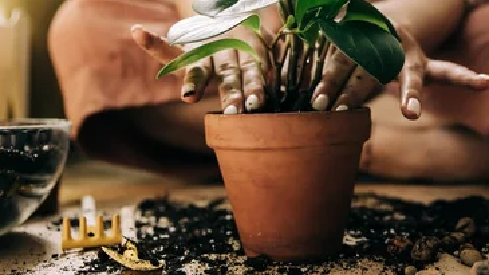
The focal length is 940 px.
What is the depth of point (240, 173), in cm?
73.7
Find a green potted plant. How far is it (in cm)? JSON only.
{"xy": [315, 18], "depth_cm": 70.0}
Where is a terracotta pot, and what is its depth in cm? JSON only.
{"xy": [290, 177], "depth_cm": 72.6}
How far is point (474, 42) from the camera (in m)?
1.144
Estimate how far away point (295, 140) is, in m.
0.718
